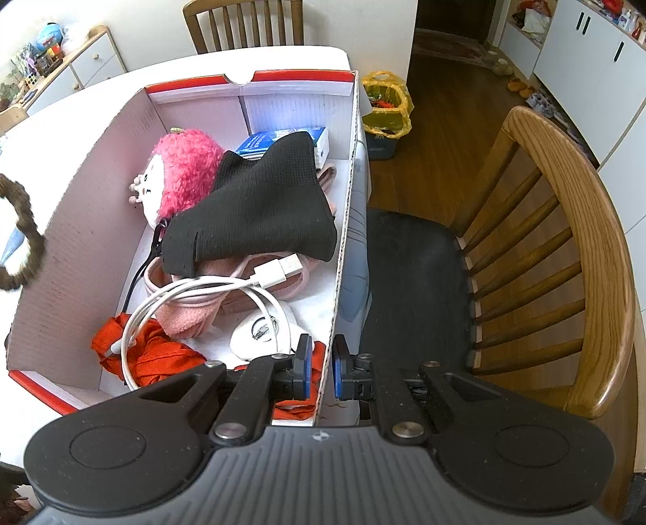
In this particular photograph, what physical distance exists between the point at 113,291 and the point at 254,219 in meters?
0.163

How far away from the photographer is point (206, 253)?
0.181 metres

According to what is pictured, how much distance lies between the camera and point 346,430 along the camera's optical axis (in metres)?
0.061

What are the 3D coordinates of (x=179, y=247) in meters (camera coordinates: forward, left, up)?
(0.183, 0.099, 0.019)

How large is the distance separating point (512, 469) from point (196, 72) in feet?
2.047

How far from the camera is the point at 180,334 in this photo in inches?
7.60

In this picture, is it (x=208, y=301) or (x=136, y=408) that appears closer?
(x=136, y=408)

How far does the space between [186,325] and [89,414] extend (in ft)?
0.471

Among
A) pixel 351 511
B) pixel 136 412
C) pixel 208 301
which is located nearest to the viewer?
pixel 351 511

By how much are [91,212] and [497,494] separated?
11.45 inches

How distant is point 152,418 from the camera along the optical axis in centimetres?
5.8

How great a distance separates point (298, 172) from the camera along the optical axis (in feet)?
0.661

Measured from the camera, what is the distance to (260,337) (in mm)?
209

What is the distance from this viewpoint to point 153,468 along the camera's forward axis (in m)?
0.041

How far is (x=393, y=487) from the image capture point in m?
0.043

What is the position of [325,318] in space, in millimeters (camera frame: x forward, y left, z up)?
(226, 1, -32)

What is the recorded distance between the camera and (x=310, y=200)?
19.7 cm

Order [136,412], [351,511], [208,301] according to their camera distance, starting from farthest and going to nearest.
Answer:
[208,301], [136,412], [351,511]

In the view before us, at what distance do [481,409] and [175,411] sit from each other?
0.078m

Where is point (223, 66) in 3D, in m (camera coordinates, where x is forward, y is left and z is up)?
(0.412, 0.184, 0.376)

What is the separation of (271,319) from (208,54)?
1.892 feet

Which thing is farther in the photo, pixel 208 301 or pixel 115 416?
pixel 208 301

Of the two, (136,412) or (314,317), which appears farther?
(314,317)
